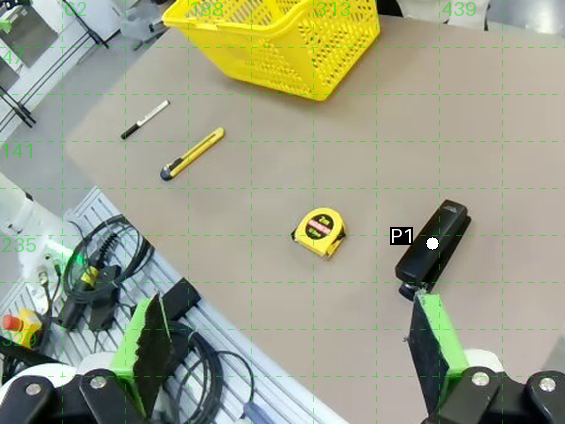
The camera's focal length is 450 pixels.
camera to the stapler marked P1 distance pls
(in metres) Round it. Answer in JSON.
{"result_m": 0.46}
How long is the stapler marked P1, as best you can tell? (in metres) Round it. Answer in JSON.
{"result_m": 0.12}
